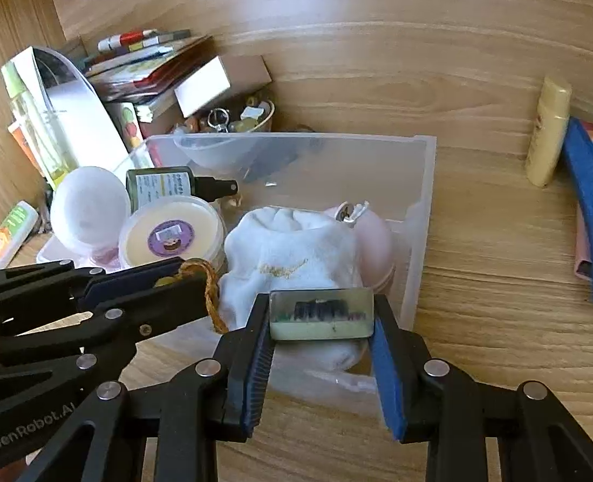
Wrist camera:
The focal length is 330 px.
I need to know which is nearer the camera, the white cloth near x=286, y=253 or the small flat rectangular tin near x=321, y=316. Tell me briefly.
The small flat rectangular tin, it seems.

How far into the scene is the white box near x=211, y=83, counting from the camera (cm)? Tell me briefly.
28 centimeters.

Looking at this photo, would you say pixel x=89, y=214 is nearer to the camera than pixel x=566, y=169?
yes

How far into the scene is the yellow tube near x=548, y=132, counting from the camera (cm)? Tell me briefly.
The yellow tube near x=548, y=132 sits about 21 centimeters away.

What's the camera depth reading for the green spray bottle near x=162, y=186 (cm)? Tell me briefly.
I'd say 23 centimeters.

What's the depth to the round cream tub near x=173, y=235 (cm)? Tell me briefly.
About 19 centimeters from the camera.

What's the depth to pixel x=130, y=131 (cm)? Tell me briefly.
Estimated at 31 centimeters.

